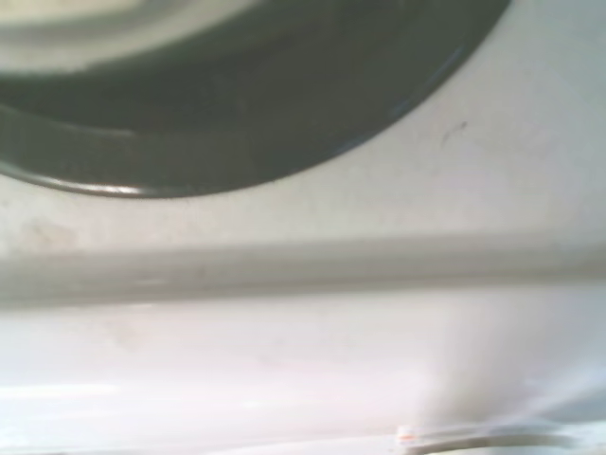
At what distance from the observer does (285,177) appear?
128 millimetres

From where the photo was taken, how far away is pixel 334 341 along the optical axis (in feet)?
0.382

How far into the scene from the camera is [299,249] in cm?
12.8

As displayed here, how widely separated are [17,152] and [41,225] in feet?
0.054

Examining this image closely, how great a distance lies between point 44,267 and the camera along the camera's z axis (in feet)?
0.414

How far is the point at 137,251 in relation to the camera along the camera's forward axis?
0.127 meters

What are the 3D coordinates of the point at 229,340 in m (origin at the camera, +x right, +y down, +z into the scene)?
(-0.017, 0.022, 0.116)

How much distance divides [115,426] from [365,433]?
59mm

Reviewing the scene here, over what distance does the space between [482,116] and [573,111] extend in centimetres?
2.1

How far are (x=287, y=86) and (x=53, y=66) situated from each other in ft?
0.169

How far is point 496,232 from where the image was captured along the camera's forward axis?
129 mm

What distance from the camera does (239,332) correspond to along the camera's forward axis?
0.380 ft

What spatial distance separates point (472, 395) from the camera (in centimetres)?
12.4

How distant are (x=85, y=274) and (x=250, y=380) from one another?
4.4cm

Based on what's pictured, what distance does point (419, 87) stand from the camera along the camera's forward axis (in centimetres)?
12.8

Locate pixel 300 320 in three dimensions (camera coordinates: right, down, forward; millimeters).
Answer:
(-2, 18, 116)

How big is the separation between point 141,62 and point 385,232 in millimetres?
66

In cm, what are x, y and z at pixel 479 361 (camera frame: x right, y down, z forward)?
(3.5, 2.7, 11.9)
